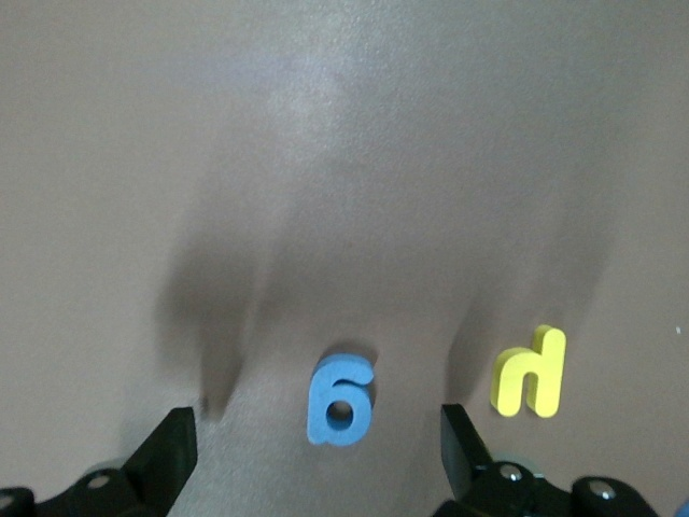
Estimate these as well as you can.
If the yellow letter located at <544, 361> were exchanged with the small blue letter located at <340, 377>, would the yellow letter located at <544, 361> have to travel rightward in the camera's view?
No
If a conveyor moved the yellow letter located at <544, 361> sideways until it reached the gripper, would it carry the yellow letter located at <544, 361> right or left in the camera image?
Left
